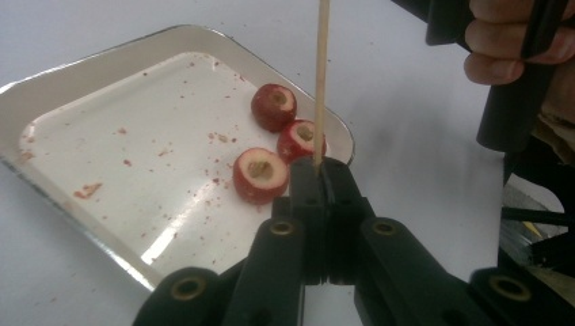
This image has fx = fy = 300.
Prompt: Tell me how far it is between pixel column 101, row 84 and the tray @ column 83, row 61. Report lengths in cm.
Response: The distance is about 1.5 cm.

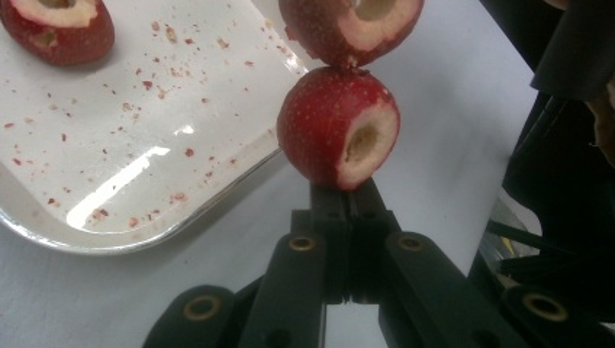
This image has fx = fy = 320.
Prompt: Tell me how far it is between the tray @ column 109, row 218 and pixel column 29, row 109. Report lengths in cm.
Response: The distance is about 4.4 cm.

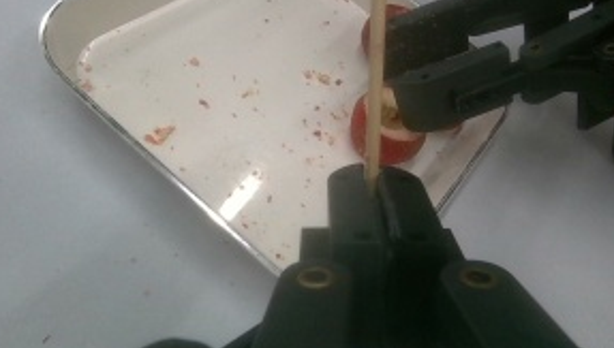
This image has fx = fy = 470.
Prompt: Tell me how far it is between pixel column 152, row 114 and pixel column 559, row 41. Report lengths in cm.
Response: The distance is about 14.2 cm.

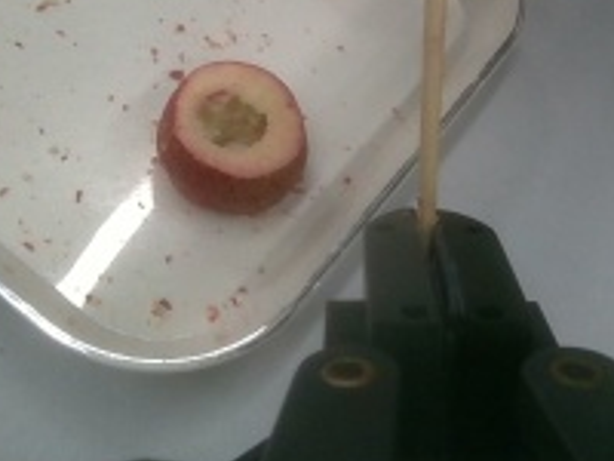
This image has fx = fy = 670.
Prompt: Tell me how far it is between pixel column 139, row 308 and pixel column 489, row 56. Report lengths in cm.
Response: The distance is about 10.2 cm.

